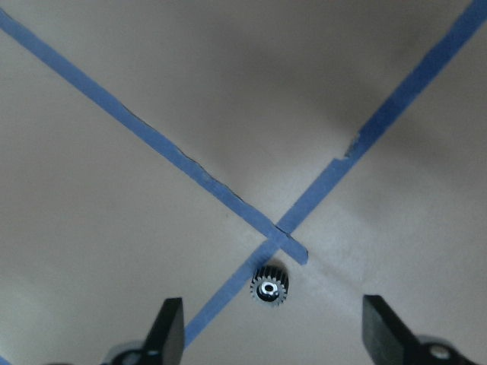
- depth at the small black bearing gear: 9.0 inches
